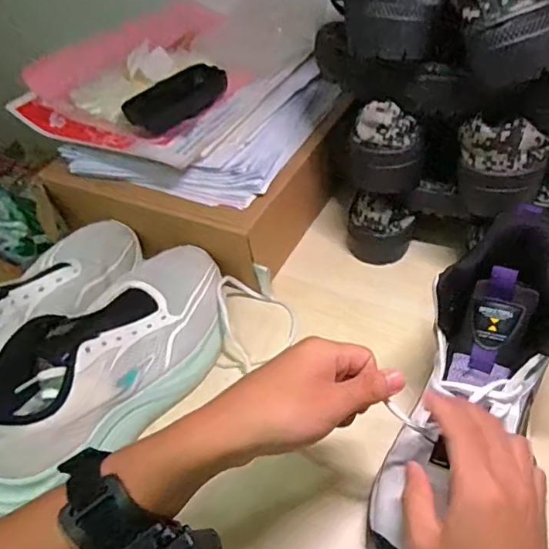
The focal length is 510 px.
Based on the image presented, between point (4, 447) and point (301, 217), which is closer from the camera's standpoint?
point (4, 447)

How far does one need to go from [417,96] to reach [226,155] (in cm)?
19.6

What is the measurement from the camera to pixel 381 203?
0.52 meters

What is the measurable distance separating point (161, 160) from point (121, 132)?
2.37 inches

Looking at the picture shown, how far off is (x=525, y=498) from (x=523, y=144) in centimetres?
28.3

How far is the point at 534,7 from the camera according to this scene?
1.126 ft

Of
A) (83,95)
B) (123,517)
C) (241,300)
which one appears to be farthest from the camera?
(83,95)

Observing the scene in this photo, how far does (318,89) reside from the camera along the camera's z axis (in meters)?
0.65

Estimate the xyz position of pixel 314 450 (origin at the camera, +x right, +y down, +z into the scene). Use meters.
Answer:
(0.033, 0.147, 0.410)

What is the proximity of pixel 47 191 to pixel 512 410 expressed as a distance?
1.690 feet

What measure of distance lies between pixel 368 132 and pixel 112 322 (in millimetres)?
273

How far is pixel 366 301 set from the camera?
0.54 meters

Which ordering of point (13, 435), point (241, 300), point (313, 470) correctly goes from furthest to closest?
point (241, 300)
point (313, 470)
point (13, 435)

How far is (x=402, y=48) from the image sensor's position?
0.42 metres

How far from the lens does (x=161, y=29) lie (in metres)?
0.73

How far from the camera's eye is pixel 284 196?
0.56 metres

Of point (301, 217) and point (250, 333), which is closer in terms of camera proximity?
point (250, 333)

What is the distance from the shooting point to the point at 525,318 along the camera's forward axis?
36.6cm

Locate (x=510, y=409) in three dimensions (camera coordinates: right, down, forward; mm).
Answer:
(172, 97, 342)

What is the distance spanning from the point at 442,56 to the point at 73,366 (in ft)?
1.23

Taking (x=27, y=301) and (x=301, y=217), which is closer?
(x=27, y=301)

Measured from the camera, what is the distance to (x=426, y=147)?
19.11 inches

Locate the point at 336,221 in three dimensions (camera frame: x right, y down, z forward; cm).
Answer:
(7.8, -6.1, 62.8)
